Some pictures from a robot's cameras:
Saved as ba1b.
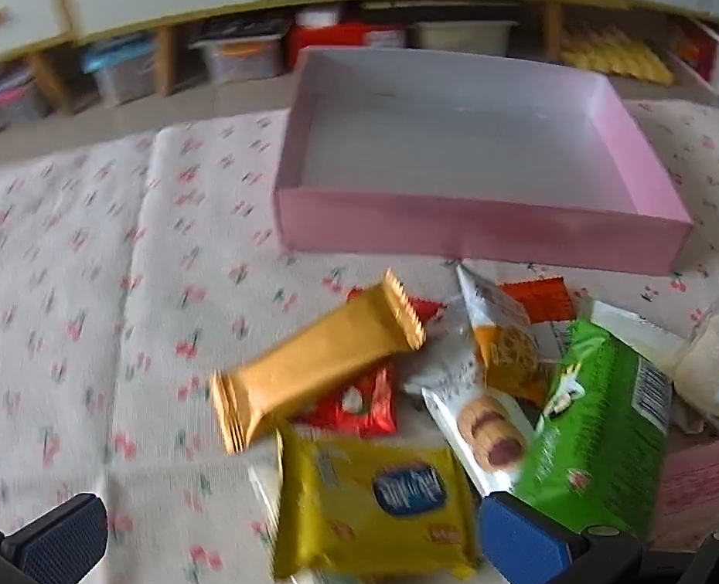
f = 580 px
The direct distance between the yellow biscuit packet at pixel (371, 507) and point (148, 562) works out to 10.1 cm.
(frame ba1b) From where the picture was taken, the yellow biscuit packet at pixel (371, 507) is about 19.9 cm away.
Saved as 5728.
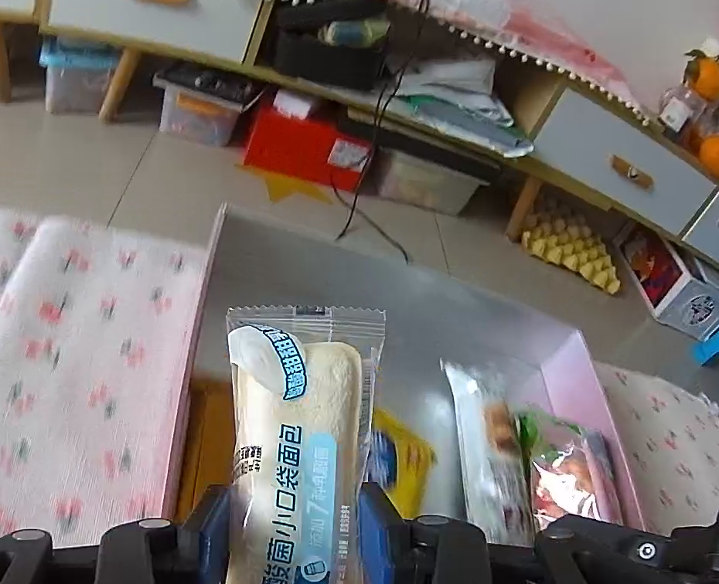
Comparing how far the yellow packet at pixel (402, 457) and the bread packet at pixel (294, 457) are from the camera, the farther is the yellow packet.
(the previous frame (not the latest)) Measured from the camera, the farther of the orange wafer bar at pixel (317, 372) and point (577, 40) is point (577, 40).
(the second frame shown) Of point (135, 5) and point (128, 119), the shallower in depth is point (135, 5).
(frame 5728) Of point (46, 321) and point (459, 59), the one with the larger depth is point (459, 59).
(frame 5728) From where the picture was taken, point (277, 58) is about 91.7 cm away.
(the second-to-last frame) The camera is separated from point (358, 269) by 32.6 cm.
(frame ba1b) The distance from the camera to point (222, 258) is 33.6 cm.
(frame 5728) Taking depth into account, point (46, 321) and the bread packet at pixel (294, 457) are 18.1 cm apart.
